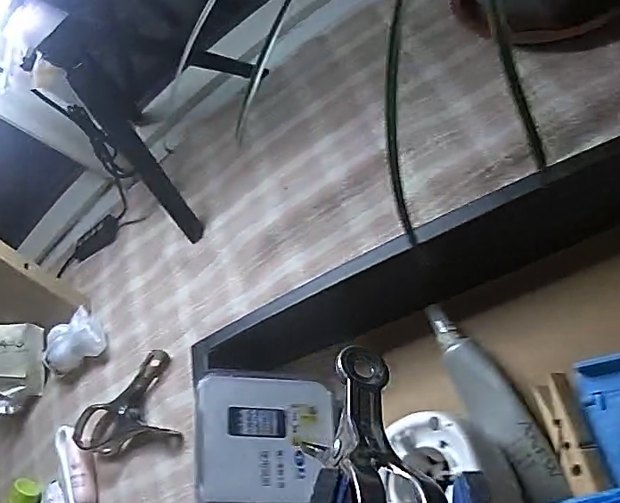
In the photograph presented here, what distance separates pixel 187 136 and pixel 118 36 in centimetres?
11.9

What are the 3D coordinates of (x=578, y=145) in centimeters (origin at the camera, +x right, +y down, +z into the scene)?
(13.5, -5.9, 25.7)

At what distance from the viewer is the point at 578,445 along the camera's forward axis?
18.6 cm

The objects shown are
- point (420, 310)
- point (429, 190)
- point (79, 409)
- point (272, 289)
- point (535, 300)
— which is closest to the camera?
point (535, 300)

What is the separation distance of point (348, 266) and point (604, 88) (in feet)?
0.57

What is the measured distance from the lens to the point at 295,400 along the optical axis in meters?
0.26

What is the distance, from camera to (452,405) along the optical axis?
23.9 cm

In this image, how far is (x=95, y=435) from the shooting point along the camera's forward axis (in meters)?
0.39

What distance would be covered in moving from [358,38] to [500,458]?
329 millimetres

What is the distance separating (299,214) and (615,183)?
7.84 inches

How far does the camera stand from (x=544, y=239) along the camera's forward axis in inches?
9.20

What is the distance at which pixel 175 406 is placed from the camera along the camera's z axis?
35.6 cm

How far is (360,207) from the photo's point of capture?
0.33m

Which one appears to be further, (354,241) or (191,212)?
(191,212)

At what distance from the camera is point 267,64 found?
459mm

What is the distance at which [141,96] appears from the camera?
49.7 cm

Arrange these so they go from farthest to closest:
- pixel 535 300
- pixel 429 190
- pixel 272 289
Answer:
pixel 272 289 > pixel 429 190 > pixel 535 300

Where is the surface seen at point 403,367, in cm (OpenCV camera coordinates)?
(4.6, 5.7, 26.4)

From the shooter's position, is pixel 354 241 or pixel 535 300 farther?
pixel 354 241

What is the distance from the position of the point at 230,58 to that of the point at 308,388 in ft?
0.97

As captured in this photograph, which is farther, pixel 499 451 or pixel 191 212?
pixel 191 212

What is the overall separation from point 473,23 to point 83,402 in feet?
1.38

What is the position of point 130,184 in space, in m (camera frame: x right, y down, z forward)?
(-0.176, -0.069, 0.517)
